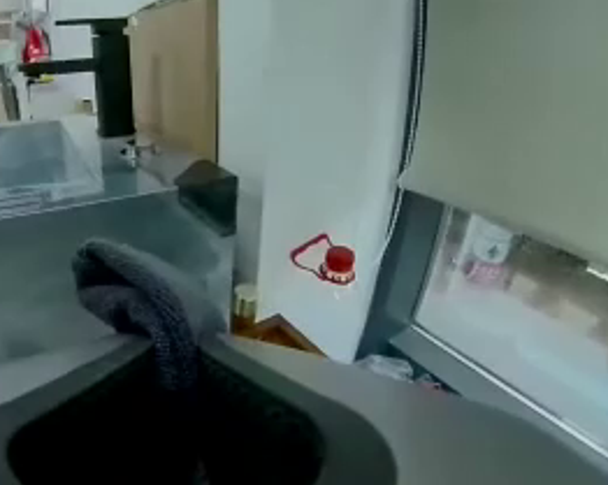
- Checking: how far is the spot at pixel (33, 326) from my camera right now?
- 9.5in
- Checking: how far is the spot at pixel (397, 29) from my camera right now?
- 15.7in
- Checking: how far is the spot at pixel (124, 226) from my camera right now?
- 10.2in
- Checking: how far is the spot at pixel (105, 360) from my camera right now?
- 3.1in
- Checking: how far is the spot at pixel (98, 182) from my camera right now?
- 10.8in
